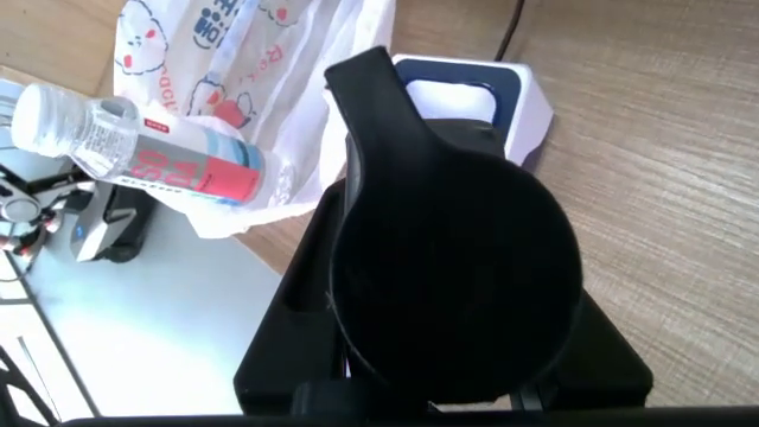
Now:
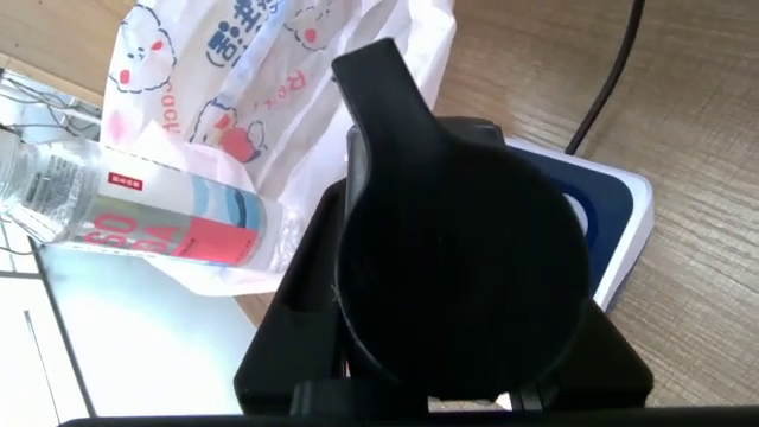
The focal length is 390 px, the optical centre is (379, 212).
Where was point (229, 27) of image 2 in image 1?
[211, 13]
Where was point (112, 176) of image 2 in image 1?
[146, 121]
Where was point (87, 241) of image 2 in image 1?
[132, 174]
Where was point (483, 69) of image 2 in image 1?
[425, 22]
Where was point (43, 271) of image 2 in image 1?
[32, 295]
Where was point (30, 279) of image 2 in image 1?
[19, 304]
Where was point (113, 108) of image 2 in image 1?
[121, 89]
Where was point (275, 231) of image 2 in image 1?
[273, 176]
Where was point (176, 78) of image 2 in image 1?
[169, 62]
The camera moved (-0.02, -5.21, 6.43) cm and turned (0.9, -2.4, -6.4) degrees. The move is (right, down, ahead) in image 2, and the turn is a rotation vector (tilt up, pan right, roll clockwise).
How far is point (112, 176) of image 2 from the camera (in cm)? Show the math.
Same point in image 1: (146, 121)
Lens distortion: small
Without the rotation = (146, 121) rotated by (-0.9, 2.4, 6.4) degrees = (179, 106)
Parallax in y = 106 - 176 = -70 px
Pixels from centre = 106 - 212 = -106 px
Depth = (focal length * move down - pixels from centre * move ahead) / parallax = (390 * (-5.21) - (-106) * 6.43) / (-70) = (-2031.9 - (-681.58)) / (-70) = -1350.32 / (-70) = 19.3 cm
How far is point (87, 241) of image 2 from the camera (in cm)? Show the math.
Same point in image 1: (132, 174)
Lens distortion: small
Without the rotation = (132, 174) rotated by (-0.9, 2.4, 6.4) degrees = (160, 155)
Parallax in y = 155 - 241 = -86 px
Pixels from centre = 155 - 212 = -57 px
Depth = (focal length * move down - pixels from centre * move ahead) / parallax = (390 * (-5.21) - (-57) * 6.43) / (-86) = (-2031.9 - (-366.51)) / (-86) = -1665.39 / (-86) = 19.4 cm
